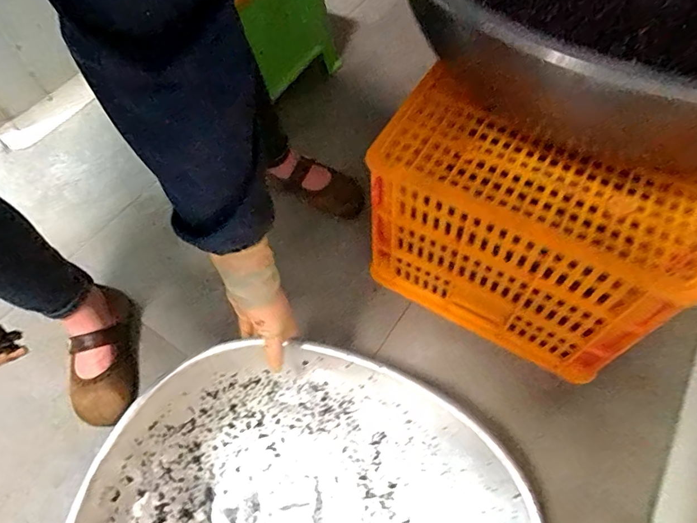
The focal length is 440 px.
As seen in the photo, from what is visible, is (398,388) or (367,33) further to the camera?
(367,33)

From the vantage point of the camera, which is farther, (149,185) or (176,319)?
(149,185)

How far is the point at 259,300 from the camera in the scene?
47.9 cm

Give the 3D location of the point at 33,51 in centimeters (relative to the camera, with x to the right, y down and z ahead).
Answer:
(-70.8, -47.5, 103.6)

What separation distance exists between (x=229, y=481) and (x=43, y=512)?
12.89 inches

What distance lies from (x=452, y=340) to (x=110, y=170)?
0.871 metres

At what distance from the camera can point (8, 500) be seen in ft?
2.284

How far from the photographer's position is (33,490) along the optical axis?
69.7 cm

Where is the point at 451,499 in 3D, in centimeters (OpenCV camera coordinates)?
(12.5, 28.7, 52.9)

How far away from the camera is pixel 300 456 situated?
0.595m

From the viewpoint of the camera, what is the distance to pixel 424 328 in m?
0.766

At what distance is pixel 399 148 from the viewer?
22.28 inches

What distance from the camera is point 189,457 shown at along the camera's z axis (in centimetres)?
56.7

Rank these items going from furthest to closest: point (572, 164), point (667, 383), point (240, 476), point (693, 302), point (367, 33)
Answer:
point (367, 33) → point (667, 383) → point (240, 476) → point (572, 164) → point (693, 302)

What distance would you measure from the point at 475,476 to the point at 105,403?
553 millimetres

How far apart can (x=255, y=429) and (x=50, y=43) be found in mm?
1017

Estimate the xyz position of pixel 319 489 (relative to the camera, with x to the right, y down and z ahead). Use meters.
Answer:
(-0.037, 0.296, 0.580)

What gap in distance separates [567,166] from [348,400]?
0.407 metres

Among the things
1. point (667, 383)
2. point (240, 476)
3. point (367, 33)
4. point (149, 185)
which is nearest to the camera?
point (240, 476)

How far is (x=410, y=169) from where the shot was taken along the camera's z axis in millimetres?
546

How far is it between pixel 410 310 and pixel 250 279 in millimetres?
385

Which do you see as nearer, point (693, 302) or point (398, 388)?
point (693, 302)

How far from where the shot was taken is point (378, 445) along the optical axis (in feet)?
1.873
